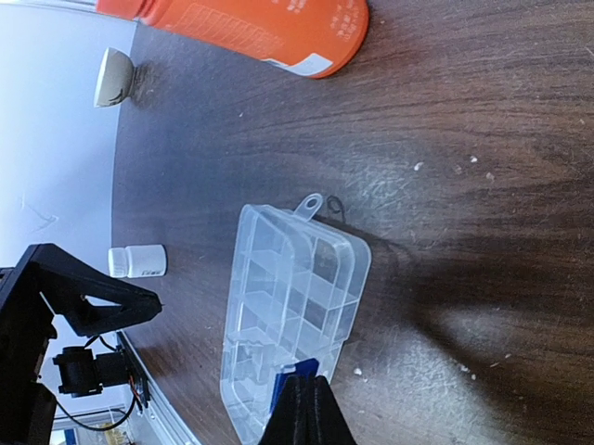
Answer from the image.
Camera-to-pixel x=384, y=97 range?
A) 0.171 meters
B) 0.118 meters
B
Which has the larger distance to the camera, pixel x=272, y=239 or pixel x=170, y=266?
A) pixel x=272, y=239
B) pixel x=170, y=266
B
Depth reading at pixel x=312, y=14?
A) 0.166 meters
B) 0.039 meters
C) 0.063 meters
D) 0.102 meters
D
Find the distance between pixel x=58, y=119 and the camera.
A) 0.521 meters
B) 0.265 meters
A
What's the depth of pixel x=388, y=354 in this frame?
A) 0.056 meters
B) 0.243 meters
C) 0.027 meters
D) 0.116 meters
D
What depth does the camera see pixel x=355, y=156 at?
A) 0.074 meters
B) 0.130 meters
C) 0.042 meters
B
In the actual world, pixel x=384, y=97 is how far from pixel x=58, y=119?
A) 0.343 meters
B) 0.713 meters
B
